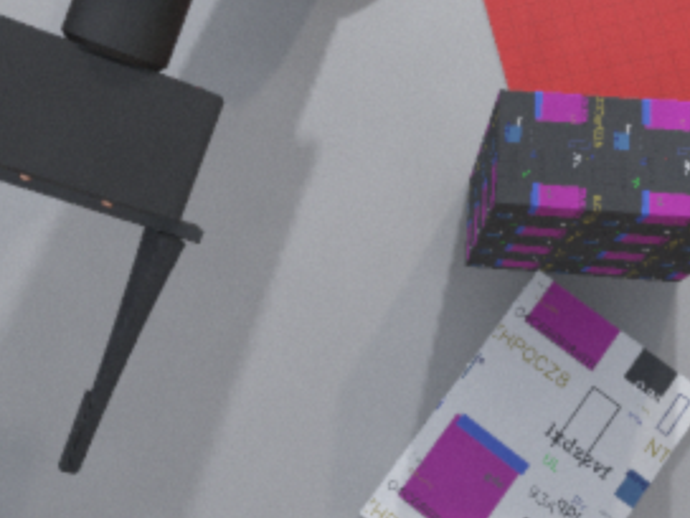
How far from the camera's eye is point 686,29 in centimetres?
84.6

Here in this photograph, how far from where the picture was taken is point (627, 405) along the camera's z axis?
31.30 inches

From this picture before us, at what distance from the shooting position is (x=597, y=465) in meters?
0.789

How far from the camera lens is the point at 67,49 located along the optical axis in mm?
448

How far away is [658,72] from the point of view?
0.841 meters

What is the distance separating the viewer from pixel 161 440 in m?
0.808

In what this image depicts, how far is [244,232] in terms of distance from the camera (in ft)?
2.724

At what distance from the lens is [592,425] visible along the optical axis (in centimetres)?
79.3
